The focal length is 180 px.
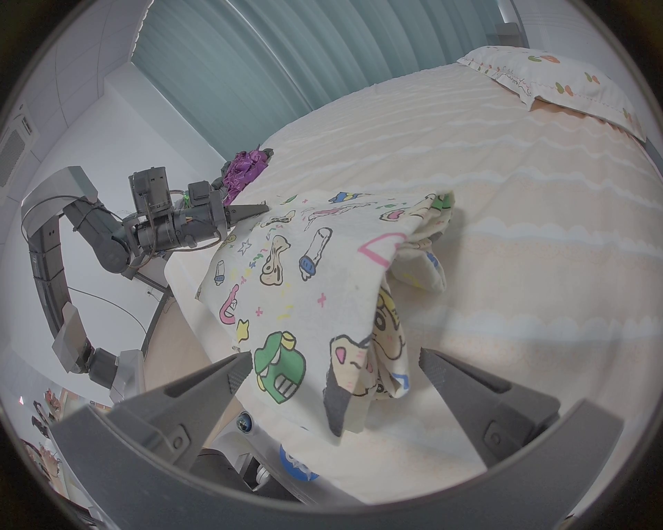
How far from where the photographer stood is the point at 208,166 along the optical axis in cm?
200.1

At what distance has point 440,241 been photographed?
0.135 m

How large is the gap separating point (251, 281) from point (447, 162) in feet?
0.835

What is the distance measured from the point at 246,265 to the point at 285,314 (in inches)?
3.53

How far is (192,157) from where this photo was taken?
1797 millimetres

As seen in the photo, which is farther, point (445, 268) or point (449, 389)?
point (445, 268)

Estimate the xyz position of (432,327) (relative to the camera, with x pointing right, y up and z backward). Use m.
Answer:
(0.068, -0.042, -0.107)

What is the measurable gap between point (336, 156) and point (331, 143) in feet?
0.347

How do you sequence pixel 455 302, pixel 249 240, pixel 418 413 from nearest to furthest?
pixel 418 413 → pixel 455 302 → pixel 249 240

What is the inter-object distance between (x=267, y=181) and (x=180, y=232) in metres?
0.332

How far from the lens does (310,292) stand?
9.6 centimetres

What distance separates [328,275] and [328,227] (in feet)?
0.115

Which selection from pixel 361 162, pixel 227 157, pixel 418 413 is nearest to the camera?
pixel 418 413

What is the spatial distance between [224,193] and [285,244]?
2.811 ft

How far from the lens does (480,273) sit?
105 mm

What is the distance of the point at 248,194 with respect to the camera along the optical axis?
20.60 inches

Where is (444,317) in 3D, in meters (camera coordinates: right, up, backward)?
(0.077, -0.035, -0.106)

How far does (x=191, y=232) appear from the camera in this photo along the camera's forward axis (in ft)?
0.707

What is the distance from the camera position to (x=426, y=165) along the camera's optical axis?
0.618 ft

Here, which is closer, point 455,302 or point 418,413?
point 418,413

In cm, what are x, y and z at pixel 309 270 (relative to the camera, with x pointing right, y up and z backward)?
(-1.2, -0.3, -10.1)

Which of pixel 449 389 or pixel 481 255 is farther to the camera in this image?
pixel 481 255

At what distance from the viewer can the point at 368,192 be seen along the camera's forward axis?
0.219 meters
